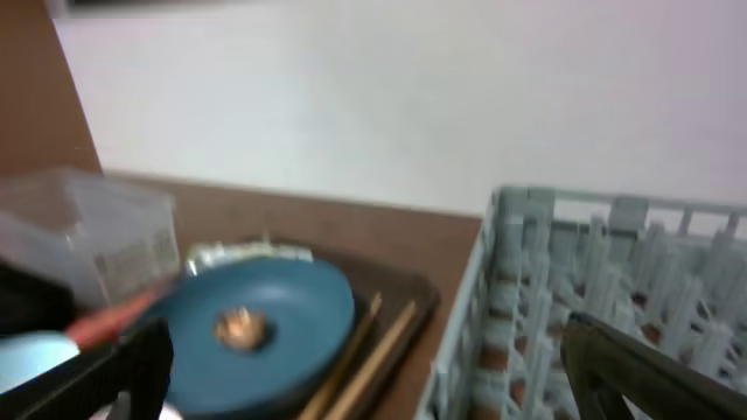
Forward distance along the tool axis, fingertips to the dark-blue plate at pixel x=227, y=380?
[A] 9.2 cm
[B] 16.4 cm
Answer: [B]
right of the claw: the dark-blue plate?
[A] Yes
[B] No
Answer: [B]
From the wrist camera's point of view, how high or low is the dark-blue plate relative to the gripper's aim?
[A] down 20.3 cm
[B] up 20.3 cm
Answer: [A]
